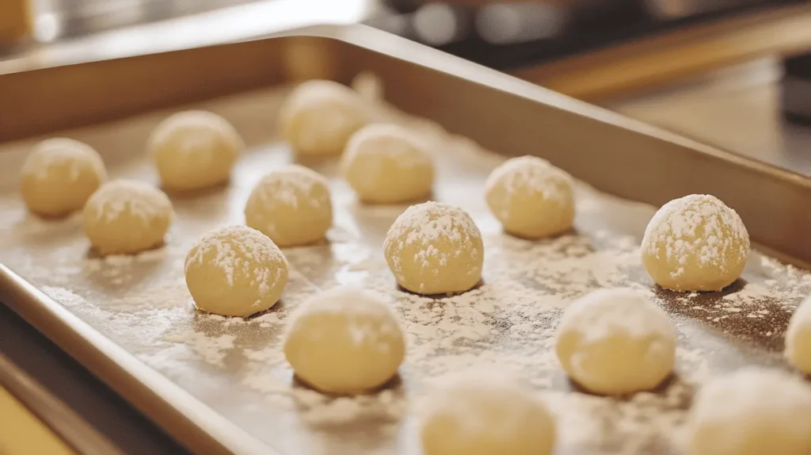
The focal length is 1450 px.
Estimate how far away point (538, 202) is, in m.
0.529
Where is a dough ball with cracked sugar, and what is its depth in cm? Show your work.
Pixel: (345, 342)
Edge pixels: (283, 345), (404, 340)
Apparent size = √((404 − 283)² + (345 − 340)²) = 121 px
Real size ≈ 3.6 cm
Depth = focal length × real size ÷ apparent size = 1450 × 3.6 ÷ 121 = 43.1 cm
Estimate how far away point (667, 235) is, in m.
0.484
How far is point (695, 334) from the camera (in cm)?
46.1
